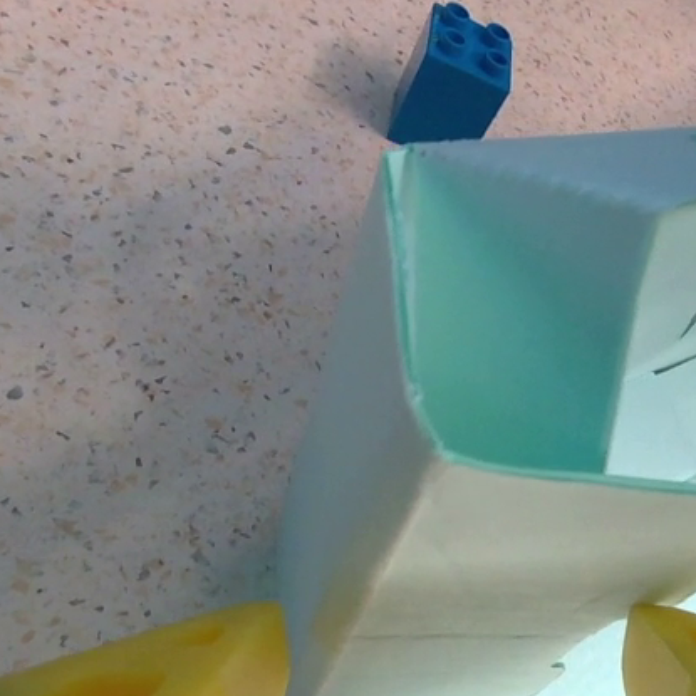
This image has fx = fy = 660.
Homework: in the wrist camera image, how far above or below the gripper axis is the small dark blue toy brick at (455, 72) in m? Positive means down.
-0.071

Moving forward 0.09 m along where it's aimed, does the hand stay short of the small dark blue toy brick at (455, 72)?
yes

